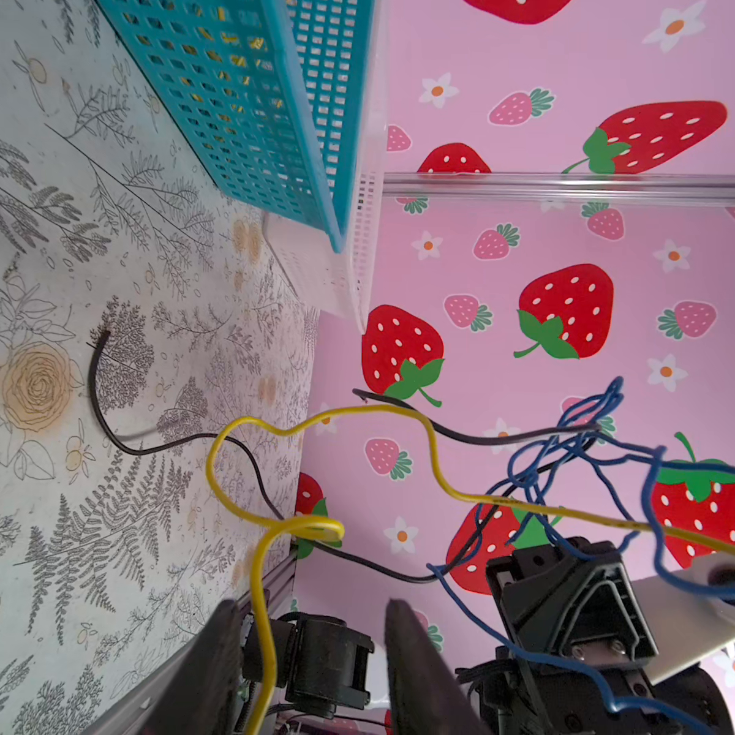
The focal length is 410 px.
Operator: How far to the left or right of where the gripper is pointing is the blue basket at pixel [253, 70]? No need to be exact.
Robot: 27 millimetres to the left
Operator: From the tips of the fingers, how far forward along the approach axis is the white basket at pixel [302, 241]? No need to be exact.
Robot: approx. 389 millimetres
Operator: Point the gripper at the white basket at pixel [302, 241]: going by the camera picture, up or down?
Robot: up
